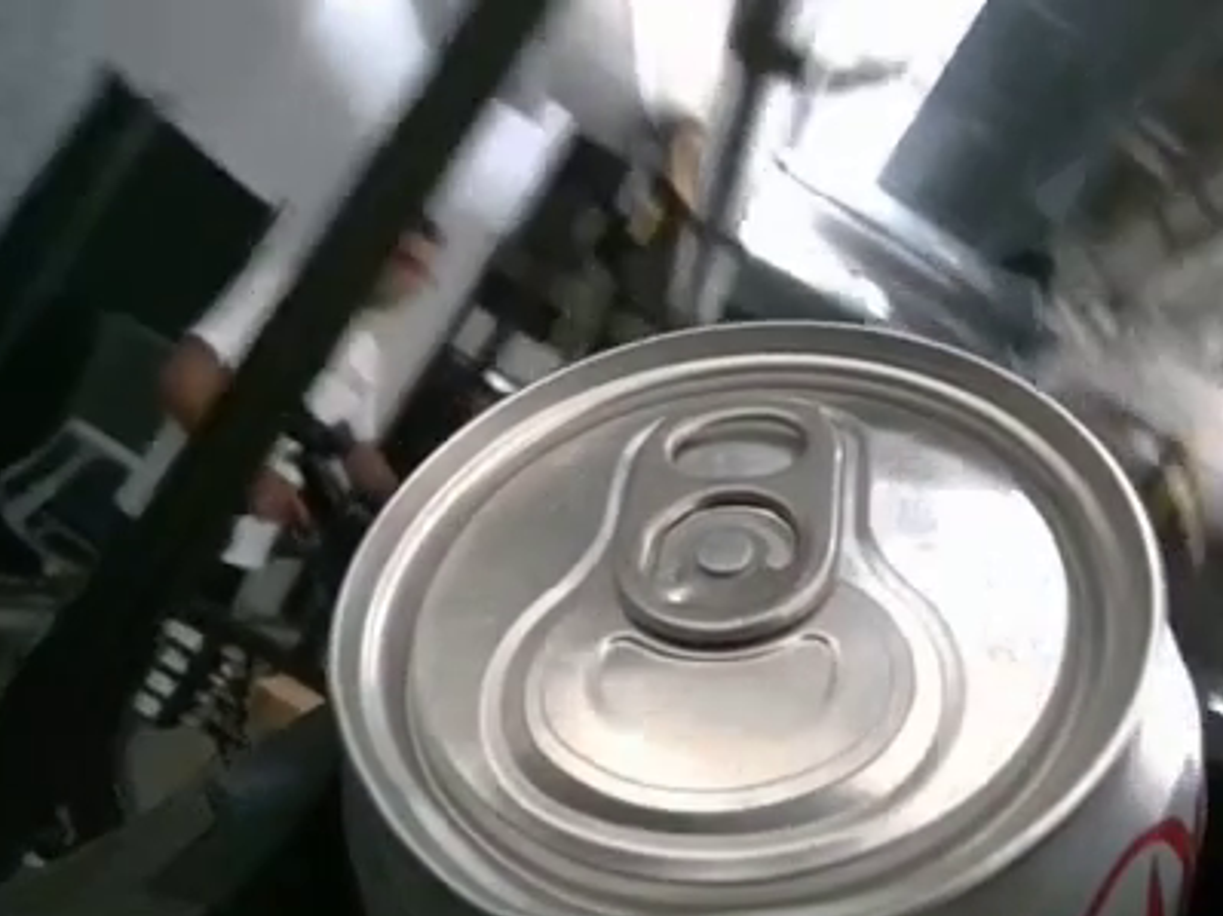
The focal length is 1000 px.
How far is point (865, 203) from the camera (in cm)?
406.0
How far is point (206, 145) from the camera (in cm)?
309.9
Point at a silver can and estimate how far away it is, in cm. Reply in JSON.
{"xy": [764, 693], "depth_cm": 7.1}
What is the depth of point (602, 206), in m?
3.70
